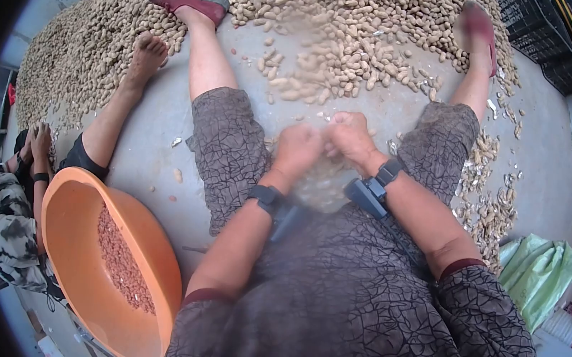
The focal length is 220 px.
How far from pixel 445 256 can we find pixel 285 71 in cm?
47.3

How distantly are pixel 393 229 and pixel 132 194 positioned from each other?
627 millimetres

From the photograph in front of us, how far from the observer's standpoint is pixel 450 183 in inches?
12.25

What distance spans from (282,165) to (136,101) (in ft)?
1.64

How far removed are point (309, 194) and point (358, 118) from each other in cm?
18.8

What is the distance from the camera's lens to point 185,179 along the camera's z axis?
1.580ft

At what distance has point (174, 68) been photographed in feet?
1.62

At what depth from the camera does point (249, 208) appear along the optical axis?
31.0 centimetres

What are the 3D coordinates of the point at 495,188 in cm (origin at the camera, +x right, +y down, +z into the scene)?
(59.6, 2.9, 42.0)

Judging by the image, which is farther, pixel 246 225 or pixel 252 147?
pixel 252 147

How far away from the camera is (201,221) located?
486mm

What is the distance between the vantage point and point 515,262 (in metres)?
0.31

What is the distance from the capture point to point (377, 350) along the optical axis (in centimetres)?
14.6

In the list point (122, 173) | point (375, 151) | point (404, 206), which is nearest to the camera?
point (404, 206)

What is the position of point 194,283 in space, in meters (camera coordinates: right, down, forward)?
(-0.129, 0.140, 0.258)

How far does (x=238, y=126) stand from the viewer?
1.210ft

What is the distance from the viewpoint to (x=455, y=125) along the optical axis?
30.8cm

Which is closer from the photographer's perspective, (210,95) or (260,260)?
(260,260)

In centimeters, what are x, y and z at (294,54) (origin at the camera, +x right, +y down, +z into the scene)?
(1.3, -28.8, 45.6)

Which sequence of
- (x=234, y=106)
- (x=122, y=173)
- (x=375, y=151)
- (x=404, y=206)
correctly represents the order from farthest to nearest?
(x=122, y=173)
(x=234, y=106)
(x=375, y=151)
(x=404, y=206)

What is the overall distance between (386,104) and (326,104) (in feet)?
0.46

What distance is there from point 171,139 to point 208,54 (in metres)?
0.22

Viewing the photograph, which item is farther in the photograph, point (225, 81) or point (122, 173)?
point (122, 173)
